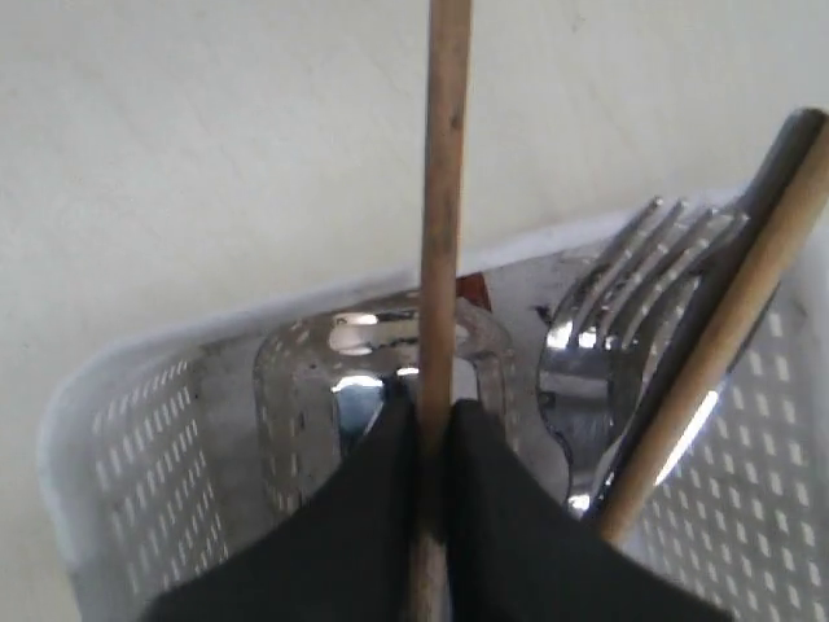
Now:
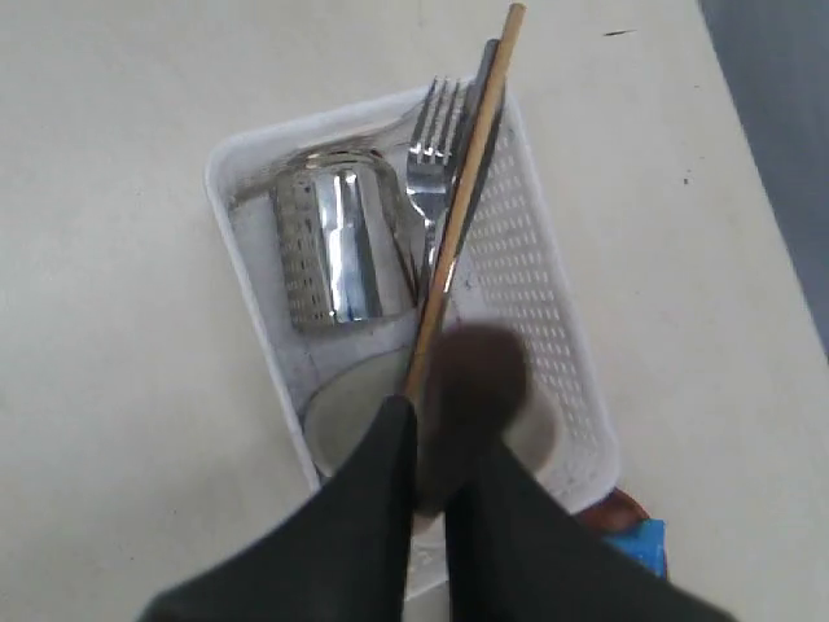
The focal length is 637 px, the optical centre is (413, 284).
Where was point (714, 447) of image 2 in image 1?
out of view
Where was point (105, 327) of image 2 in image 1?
out of view
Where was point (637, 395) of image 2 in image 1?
out of view
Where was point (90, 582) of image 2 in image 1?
out of view
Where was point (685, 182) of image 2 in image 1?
out of view
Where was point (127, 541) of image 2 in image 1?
out of view
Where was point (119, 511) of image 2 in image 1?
out of view
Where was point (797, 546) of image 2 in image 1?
out of view
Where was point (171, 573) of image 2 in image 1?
out of view
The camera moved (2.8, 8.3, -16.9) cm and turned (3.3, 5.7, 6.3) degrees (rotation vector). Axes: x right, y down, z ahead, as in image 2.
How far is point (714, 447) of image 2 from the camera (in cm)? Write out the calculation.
Same point in image 1: out of view, so can't triangulate
Depth by eye ≈ 46.3 cm
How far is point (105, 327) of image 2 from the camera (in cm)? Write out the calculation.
Same point in image 1: out of view, so can't triangulate
Depth by eye ≈ 32.9 cm
